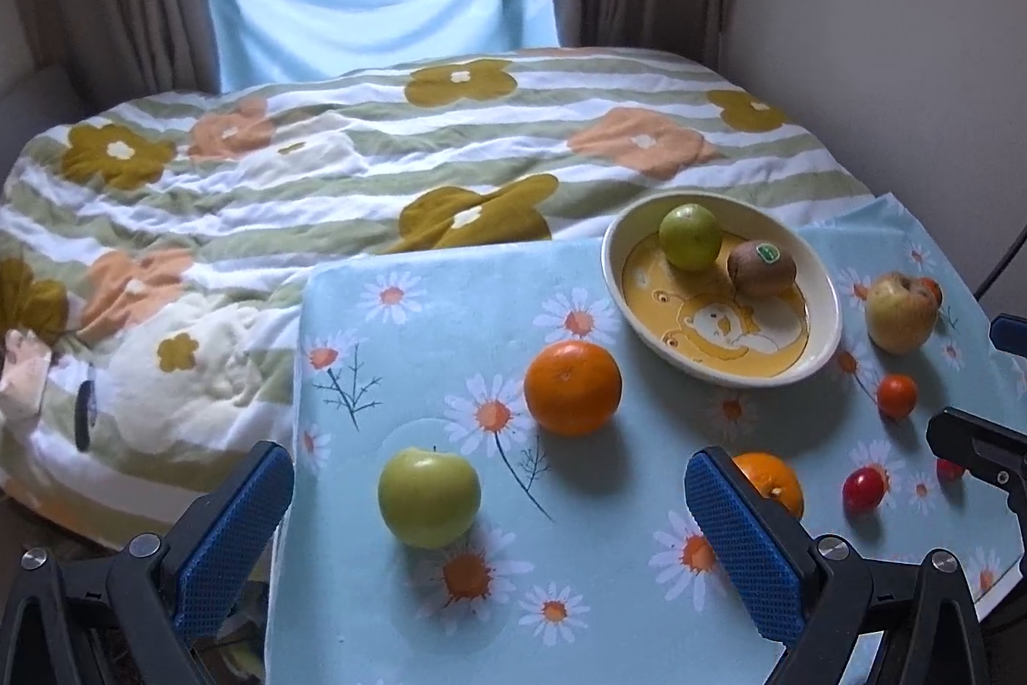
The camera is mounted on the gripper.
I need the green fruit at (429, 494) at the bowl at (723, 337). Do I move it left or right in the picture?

Right.

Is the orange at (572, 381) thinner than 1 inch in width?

No.

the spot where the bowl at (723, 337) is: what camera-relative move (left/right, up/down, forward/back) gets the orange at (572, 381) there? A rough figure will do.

Right: 5 inches, up: 1 inch and forward: 2 inches.

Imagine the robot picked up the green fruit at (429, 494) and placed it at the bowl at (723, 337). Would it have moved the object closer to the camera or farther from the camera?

Farther.

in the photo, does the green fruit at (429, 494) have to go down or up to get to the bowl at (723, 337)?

Up.

